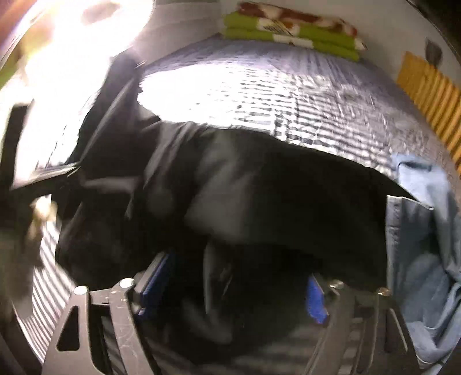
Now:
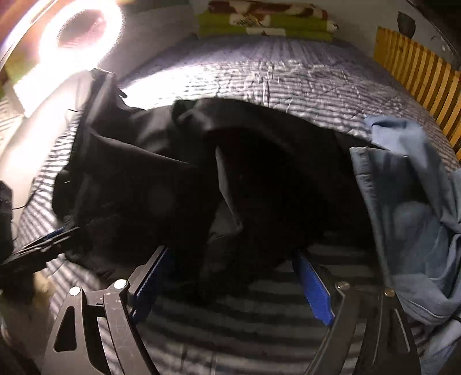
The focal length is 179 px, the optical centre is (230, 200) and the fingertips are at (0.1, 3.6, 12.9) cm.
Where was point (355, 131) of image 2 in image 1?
[381, 167]
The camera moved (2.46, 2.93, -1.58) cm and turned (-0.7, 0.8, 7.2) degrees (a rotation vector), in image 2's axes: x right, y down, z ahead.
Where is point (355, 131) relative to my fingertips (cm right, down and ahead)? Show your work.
Same point in image 1: (381, 167)
Lens distortion: too large to triangulate
Depth ≈ 22.1 cm
Right of the camera ≈ 20.1 cm
Down from the camera ≈ -11.2 cm
Offset = (right, down, depth) - fingertips = (20.1, -11.2, 22.1) - (0.1, 3.6, 12.9) = (20.0, -14.8, 9.2) cm
Would closing now pinch that exact spot? no
